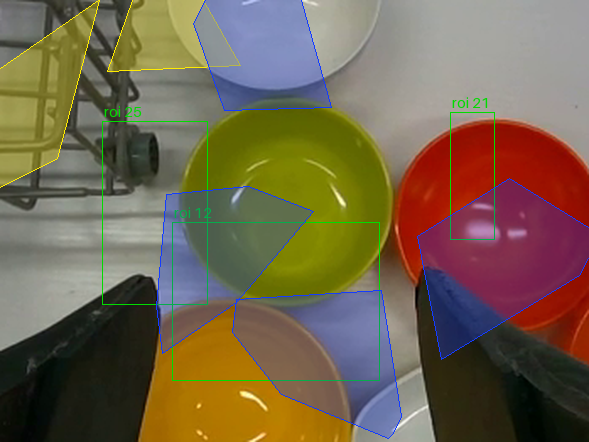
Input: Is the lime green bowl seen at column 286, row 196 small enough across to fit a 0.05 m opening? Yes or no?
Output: no
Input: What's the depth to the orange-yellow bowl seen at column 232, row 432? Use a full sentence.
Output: The camera is separated from the orange-yellow bowl seen at column 232, row 432 by 0.358 m.
